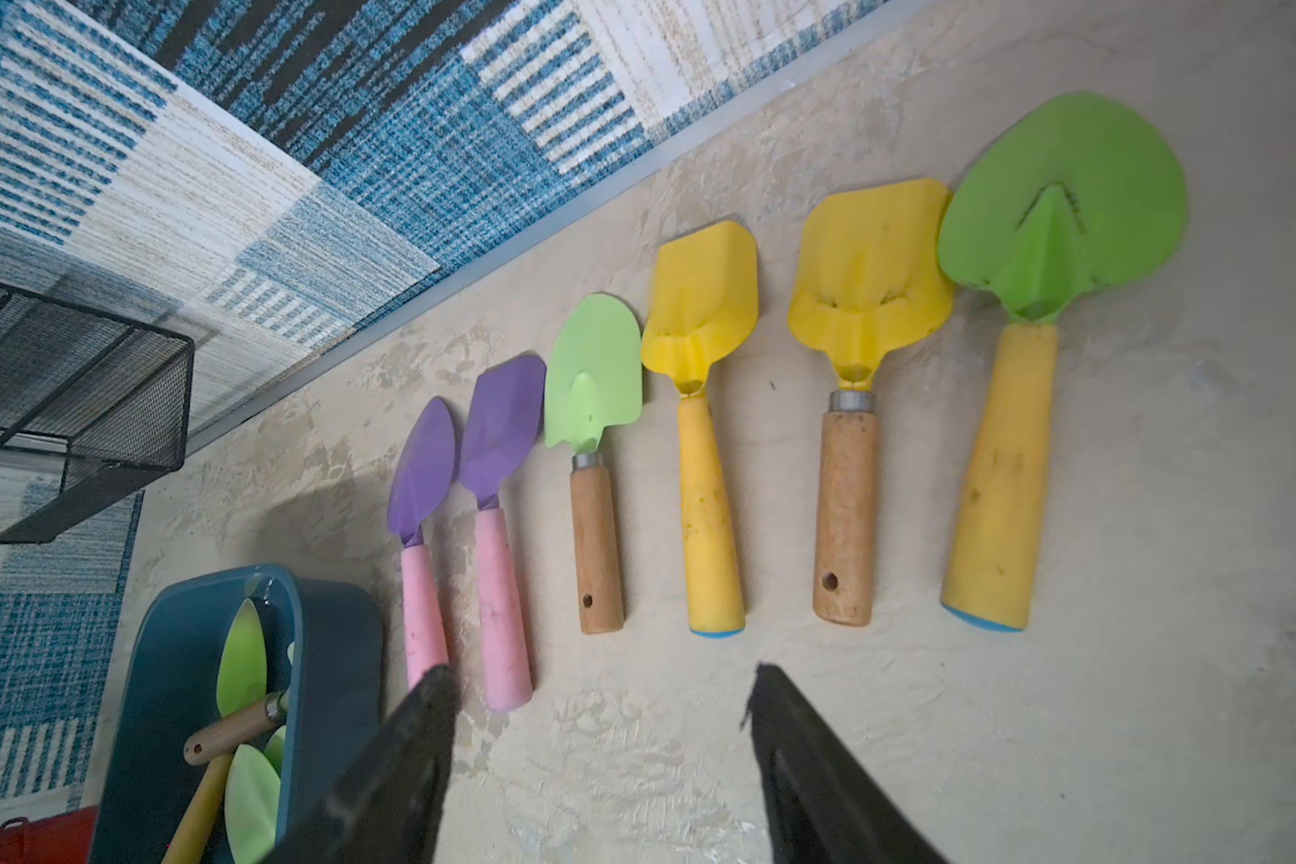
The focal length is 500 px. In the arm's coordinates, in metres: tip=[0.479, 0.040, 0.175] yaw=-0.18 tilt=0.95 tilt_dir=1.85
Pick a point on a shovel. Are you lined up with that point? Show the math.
Shovel: at (873, 296)
Going straight down, the gripper lands at: (792, 656)
Gap right in the image ≈ 0.057 m
Gap up in the image ≈ 0.134 m
Image right, in the arm's axes = (cos(yaw), sin(yaw)) = (cos(-0.18), sin(-0.18)) = (0.984, -0.179)
Image up, in the arm's axes = (-sin(yaw), cos(yaw)) = (0.179, 0.984)
Move = gap right · image right + gap up · image up = 0.057 · (0.984, -0.179) + 0.134 · (0.179, 0.984) = (0.080, 0.122) m
New position = tip + move = (0.479, 0.040) + (0.080, 0.122) = (0.559, 0.162) m
Length of the move = √(0.080² + 0.122²) = 0.146 m
Lined up (within 0.02 m)? 0.146 ≥ 0.02, so no
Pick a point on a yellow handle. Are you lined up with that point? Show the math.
Yellow handle: at (712, 562)
Going straight down, the gripper lands at: (792, 656)
Gap right in the image ≈ -0.024 m
Gap up in the image ≈ 0.036 m
Image right, in the arm's axes = (cos(yaw), sin(yaw)) = (cos(-0.18), sin(-0.18)) = (0.984, -0.179)
Image up, in the arm's axes = (-sin(yaw), cos(yaw)) = (0.179, 0.984)
Move = gap right · image right + gap up · image up = -0.024 · (0.984, -0.179) + 0.036 · (0.179, 0.984) = (-0.017, 0.040) m
New position = tip + move = (0.479, 0.040) + (-0.017, 0.040) = (0.462, 0.080) m
Length of the move = √((-0.017)² + 0.040²) = 0.043 m
Lined up (within 0.02 m)? 0.043 ≥ 0.02, so no
